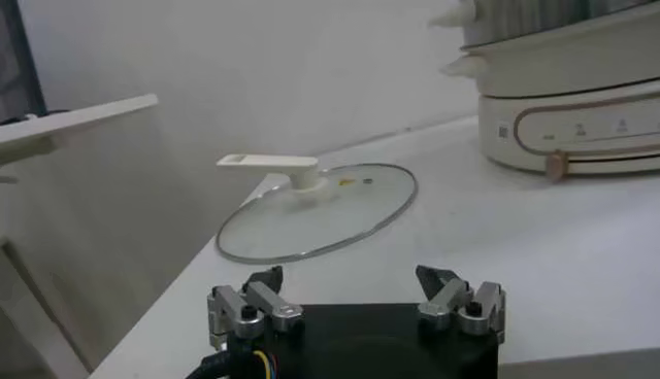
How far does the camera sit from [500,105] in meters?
0.38

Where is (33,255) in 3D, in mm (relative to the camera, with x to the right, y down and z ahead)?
(-923, 189, 1048)

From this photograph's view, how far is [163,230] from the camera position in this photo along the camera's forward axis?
37.08 inches

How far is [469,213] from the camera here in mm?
350

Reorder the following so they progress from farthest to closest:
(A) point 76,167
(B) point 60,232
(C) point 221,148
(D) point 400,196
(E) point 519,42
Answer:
(B) point 60,232, (A) point 76,167, (C) point 221,148, (D) point 400,196, (E) point 519,42

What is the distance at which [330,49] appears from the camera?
2.323 feet

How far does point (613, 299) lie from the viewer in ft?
0.68

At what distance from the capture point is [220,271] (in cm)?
39.1

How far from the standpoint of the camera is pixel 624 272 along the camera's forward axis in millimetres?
222

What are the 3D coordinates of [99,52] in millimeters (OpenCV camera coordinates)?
(-525, -326, 767)

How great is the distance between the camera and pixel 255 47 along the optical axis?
72.3 cm

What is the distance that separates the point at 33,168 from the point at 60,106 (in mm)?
222

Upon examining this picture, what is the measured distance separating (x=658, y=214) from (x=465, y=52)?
0.26 meters

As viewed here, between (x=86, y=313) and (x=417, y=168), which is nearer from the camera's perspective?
(x=417, y=168)

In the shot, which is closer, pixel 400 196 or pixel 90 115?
pixel 400 196

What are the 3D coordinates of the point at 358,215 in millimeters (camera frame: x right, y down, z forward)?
(34, 25, 407)

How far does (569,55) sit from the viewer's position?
11.82 inches

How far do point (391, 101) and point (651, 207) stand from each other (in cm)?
52.5

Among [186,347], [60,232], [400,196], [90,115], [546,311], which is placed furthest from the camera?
[60,232]

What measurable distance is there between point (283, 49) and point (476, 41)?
45.0 cm

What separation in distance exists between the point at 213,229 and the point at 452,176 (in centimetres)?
67.7

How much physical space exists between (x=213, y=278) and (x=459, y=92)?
604 millimetres
